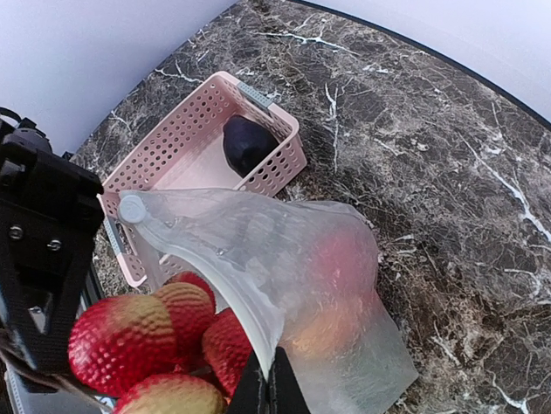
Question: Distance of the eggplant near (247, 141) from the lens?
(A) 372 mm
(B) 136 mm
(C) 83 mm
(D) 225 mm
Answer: A

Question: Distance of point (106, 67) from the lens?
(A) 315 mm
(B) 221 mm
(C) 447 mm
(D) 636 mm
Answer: D

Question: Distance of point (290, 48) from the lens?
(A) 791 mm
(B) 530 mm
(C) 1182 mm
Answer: B

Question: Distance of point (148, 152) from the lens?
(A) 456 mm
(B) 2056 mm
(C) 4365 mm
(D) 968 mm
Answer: A

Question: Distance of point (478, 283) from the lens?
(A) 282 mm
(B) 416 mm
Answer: A

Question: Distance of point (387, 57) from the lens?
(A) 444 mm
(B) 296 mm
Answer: A

